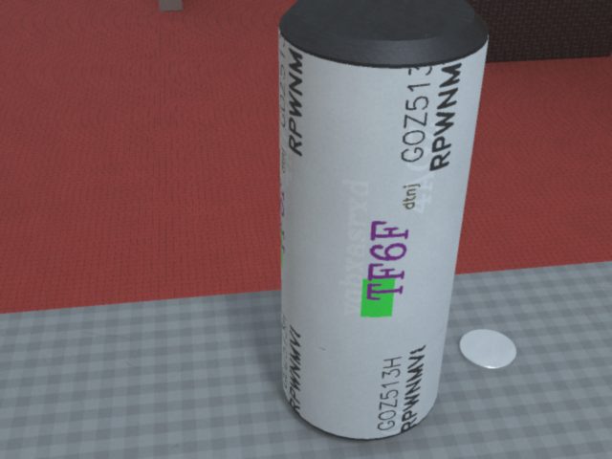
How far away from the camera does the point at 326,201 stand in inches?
8.03

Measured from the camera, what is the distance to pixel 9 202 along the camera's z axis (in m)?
1.576

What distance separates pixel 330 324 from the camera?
0.226 meters

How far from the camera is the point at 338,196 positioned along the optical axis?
201 millimetres

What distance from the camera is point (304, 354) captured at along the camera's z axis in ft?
0.787

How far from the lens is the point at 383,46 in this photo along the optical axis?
0.180m

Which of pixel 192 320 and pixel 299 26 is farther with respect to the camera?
pixel 192 320

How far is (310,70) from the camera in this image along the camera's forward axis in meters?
0.188

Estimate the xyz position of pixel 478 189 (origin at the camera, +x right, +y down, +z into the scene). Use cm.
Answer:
(35.7, -8.2, 163.2)

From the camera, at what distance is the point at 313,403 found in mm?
248

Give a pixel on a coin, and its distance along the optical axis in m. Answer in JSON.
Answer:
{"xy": [488, 350], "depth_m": 0.287}

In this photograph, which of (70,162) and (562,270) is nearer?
(562,270)

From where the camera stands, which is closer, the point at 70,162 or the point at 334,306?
the point at 334,306

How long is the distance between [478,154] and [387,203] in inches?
63.31

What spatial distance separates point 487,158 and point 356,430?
5.121ft

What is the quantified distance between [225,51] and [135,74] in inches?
11.12

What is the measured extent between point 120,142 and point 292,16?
1656 mm

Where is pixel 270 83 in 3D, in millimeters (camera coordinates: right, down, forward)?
(-94, -382, 2066)
